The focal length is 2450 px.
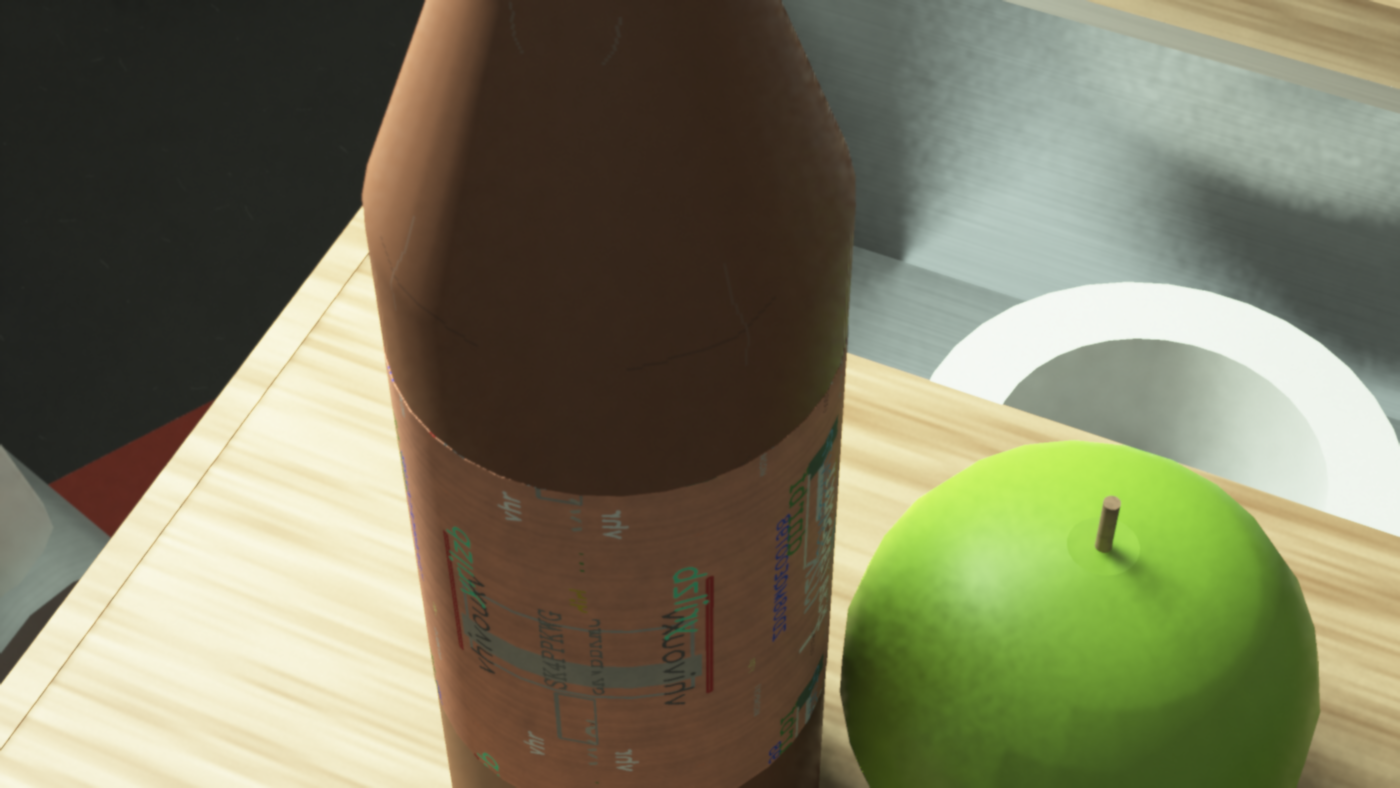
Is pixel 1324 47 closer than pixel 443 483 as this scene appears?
No

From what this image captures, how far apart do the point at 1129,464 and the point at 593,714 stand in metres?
0.091

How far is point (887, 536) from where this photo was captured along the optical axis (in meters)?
0.375

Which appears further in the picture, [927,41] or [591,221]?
[927,41]

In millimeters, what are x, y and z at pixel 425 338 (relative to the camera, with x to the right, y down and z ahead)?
(-32, -7, 287)

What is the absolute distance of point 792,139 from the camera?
0.912ft

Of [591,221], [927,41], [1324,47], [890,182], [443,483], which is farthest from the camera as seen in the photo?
[890,182]

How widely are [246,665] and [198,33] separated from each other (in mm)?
2301

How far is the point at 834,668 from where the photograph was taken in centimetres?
41.7

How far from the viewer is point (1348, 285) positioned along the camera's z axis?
0.596 meters

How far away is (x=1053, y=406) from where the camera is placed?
58.7 cm

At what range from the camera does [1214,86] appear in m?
0.569

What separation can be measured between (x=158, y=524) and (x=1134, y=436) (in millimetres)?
263

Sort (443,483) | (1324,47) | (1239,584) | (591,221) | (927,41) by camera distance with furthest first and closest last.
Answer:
1. (927,41)
2. (1324,47)
3. (1239,584)
4. (443,483)
5. (591,221)

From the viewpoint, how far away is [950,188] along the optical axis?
630 mm

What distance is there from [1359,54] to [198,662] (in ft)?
0.979

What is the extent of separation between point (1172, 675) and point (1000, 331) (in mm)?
241

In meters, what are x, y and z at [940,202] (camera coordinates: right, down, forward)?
(0.062, -0.050, 0.635)

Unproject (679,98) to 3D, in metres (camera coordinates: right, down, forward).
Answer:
(-0.002, -0.032, 0.264)

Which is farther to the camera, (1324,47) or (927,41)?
(927,41)

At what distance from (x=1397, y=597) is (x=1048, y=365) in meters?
0.157

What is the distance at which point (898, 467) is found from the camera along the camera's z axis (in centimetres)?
44.5

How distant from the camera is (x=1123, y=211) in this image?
2.000ft
